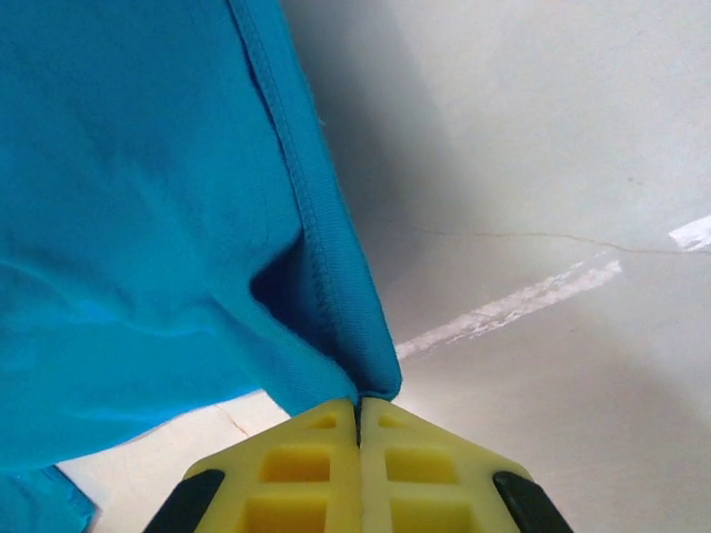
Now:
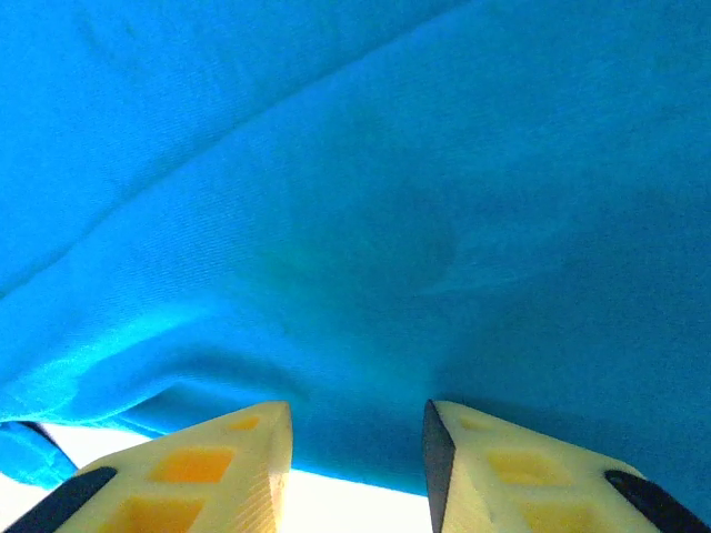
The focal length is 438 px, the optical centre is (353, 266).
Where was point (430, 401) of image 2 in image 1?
on the gripper
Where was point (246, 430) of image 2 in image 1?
on the gripper
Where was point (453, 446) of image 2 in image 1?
on the gripper
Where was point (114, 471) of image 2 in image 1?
on the gripper
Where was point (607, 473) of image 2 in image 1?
on the gripper
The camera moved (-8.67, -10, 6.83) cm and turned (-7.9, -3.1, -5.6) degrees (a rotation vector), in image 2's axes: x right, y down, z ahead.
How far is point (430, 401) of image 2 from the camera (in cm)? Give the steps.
Match in image 1: it moves with the camera, so can't triangulate
Estimated depth ~ 8.9 cm
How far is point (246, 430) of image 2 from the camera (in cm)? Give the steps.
Match in image 1: it moves with the camera, so can't triangulate
Estimated depth ~ 7.7 cm
